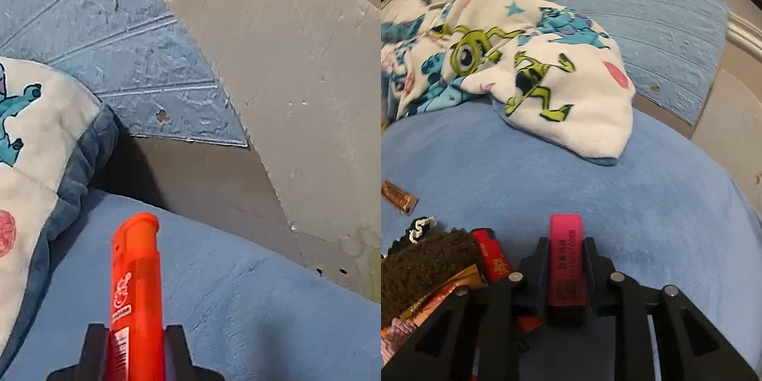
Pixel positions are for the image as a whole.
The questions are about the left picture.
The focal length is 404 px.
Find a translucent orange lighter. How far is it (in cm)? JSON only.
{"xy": [134, 301], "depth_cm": 12.2}
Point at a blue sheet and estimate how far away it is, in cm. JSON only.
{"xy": [337, 366], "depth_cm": 19.1}
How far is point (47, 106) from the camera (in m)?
0.530
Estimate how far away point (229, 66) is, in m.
0.334
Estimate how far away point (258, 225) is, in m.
0.520
